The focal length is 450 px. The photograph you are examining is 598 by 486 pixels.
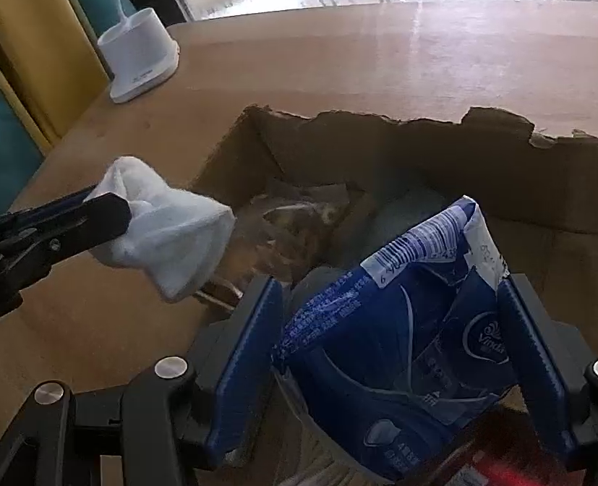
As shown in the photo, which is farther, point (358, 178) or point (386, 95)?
point (386, 95)

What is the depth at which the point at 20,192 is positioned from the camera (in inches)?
20.31

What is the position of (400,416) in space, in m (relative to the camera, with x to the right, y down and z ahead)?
(0.025, 0.047, 0.110)

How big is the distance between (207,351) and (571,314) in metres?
0.18

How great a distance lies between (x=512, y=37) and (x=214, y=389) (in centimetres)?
38.9

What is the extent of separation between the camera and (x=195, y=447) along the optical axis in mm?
70

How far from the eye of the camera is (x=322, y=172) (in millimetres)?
290

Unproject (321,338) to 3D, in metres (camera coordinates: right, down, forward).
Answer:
(0.005, 0.023, 0.104)

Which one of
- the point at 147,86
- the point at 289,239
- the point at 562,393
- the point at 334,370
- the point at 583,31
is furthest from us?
the point at 147,86

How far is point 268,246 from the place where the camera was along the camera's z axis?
0.793ft

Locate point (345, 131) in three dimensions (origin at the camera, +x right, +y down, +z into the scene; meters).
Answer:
(0.026, -0.063, 0.249)

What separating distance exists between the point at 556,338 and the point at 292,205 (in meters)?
0.19

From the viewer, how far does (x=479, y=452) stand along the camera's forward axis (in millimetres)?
140

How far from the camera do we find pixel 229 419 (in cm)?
8.0

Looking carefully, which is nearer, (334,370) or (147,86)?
(334,370)

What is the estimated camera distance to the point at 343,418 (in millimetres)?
109

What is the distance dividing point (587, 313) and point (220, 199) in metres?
0.22

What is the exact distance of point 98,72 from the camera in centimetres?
56.5

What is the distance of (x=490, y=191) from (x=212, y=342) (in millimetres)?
183

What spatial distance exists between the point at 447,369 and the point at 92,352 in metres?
0.29

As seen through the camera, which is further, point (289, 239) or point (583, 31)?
point (583, 31)

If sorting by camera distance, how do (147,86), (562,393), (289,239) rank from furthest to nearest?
(147,86)
(289,239)
(562,393)

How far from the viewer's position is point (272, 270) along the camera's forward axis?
0.24m
